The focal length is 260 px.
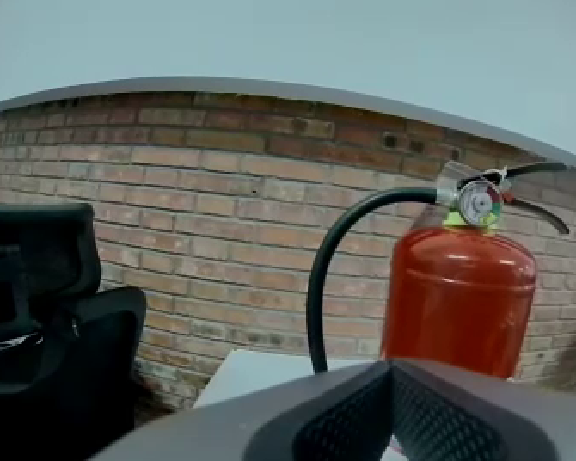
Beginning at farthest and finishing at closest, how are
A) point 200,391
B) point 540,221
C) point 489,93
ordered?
1. point 200,391
2. point 540,221
3. point 489,93

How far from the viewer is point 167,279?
0.78 metres

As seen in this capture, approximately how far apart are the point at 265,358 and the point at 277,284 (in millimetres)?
209

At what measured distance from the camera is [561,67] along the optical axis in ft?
1.28

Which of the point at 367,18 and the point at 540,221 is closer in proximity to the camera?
the point at 367,18

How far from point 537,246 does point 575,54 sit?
0.66 metres

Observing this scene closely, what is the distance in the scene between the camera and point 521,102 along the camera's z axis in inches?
16.99

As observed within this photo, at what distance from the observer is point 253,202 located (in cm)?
72.0

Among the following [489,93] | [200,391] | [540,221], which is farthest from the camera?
[200,391]

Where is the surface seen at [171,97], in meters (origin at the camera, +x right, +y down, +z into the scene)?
(-0.364, -0.381, 0.752)

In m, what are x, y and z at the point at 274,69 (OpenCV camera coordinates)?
(-0.049, -0.351, 0.544)

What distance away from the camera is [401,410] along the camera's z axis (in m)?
0.09

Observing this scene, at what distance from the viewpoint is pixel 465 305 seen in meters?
0.14

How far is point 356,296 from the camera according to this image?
682mm

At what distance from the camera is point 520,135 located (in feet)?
1.45

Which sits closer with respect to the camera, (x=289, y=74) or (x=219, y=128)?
(x=289, y=74)

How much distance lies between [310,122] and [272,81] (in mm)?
165

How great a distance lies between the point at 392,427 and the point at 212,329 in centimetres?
75.1

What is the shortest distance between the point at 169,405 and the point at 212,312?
0.42m

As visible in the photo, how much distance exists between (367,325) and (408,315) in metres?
0.56

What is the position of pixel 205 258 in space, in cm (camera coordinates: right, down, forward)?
(-23.0, 7.7, 75.5)

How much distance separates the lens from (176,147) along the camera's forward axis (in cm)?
75.6

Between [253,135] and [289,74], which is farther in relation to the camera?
[253,135]
